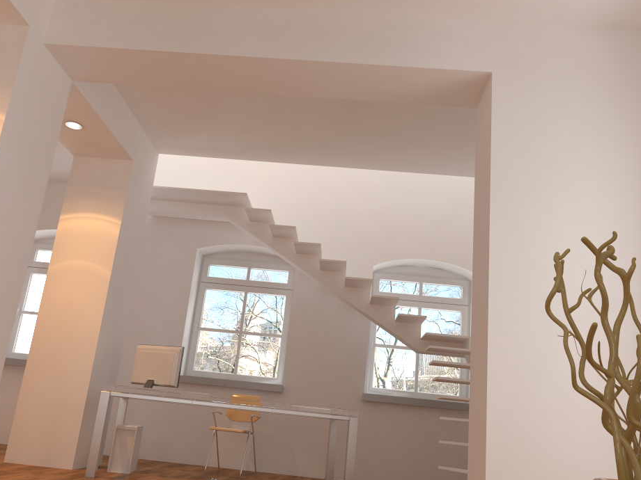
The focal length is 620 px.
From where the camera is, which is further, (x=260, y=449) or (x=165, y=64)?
(x=260, y=449)

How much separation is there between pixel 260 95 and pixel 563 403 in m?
3.60

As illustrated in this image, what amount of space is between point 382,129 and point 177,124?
2.10 metres

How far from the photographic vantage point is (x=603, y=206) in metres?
3.90

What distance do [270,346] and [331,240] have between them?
8.45 ft

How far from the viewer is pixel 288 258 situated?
7257 mm

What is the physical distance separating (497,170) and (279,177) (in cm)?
462

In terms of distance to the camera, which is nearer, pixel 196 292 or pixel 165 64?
pixel 165 64

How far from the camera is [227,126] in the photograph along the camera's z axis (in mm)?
6246

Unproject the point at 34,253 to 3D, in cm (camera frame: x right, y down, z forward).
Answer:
(-392, 19, 841)

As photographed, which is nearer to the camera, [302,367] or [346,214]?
[302,367]

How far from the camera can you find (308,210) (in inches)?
320

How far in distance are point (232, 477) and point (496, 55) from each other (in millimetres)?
4675

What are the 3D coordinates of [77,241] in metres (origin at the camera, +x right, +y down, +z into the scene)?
(-2.40, 0.01, 6.07)

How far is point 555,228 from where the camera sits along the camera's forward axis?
3.86 m

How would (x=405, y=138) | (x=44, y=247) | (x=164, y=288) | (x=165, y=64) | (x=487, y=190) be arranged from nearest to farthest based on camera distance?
(x=487, y=190), (x=165, y=64), (x=405, y=138), (x=164, y=288), (x=44, y=247)

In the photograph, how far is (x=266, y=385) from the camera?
292 inches

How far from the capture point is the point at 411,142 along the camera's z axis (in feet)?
20.4

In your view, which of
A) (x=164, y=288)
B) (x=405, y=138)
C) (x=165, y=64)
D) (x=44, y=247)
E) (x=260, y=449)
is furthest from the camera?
(x=44, y=247)

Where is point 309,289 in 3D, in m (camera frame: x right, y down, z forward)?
(-0.15, 0.62, 7.83)

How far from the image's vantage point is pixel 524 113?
410 centimetres

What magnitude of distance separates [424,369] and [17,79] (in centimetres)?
725

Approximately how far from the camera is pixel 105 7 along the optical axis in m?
4.44
